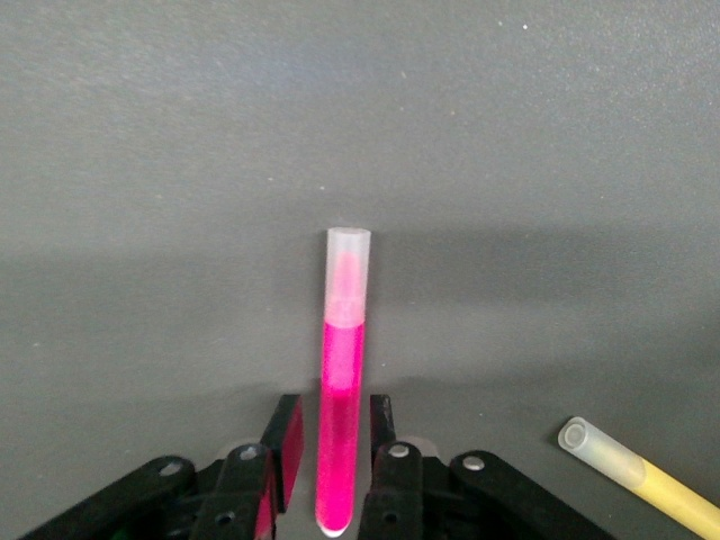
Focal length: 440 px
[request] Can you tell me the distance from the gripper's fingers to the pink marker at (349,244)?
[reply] 7.4 centimeters
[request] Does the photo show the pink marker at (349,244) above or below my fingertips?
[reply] above
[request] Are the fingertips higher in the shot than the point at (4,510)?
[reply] yes
